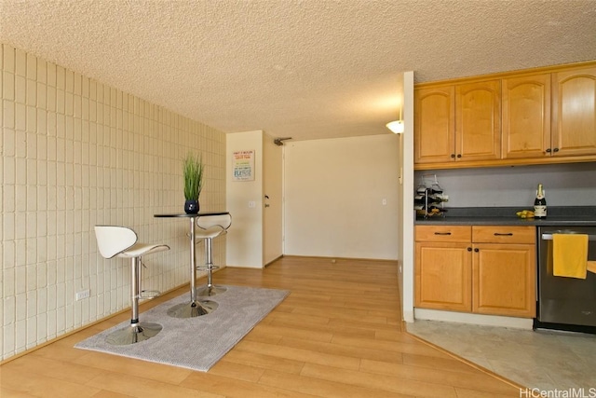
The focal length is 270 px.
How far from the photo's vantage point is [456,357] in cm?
190

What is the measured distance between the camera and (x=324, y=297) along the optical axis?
3.12 meters

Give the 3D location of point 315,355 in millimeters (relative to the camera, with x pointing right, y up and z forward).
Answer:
(126, -1141, 1946)

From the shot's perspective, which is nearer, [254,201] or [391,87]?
[391,87]

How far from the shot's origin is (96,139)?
259 cm

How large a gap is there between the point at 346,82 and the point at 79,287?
317 cm

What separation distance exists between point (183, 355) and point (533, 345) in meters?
2.66

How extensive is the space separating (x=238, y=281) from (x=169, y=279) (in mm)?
900

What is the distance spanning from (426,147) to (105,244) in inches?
120

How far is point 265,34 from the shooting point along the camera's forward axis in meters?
1.88

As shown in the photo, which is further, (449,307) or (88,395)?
(449,307)

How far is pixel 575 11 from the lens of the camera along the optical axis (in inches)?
66.1

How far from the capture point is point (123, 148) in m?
2.86

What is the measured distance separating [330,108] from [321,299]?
238 centimetres

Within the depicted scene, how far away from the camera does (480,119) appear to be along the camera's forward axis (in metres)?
2.58

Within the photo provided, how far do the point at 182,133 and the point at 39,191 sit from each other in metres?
1.84

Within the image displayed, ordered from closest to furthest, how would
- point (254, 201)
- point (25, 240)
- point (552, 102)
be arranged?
point (25, 240), point (552, 102), point (254, 201)

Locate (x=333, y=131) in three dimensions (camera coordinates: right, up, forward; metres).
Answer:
(0.63, 1.18, 4.70)

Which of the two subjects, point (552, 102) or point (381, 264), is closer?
point (552, 102)

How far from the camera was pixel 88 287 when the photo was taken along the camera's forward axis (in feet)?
8.14

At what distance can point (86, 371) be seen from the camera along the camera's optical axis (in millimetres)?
1791

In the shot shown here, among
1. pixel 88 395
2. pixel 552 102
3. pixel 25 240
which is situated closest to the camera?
pixel 88 395

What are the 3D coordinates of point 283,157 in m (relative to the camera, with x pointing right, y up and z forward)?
(-0.30, 0.84, 5.48)
